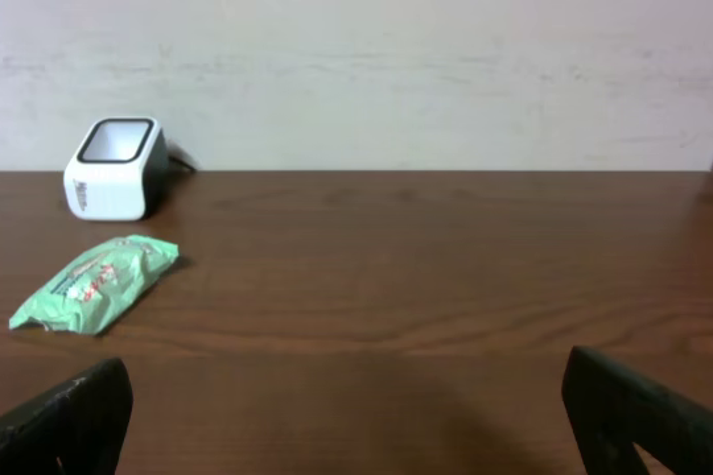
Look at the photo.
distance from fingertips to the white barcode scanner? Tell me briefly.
About 44.9 centimeters straight-line.
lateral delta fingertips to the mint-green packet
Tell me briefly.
Should be 19.3 centimeters left.
